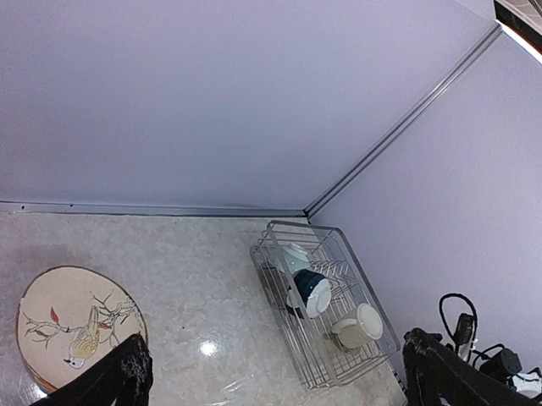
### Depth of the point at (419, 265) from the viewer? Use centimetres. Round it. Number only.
83

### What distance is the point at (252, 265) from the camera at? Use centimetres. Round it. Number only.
72

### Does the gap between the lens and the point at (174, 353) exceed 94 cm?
Nope

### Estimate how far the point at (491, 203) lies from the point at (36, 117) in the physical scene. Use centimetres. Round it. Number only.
104

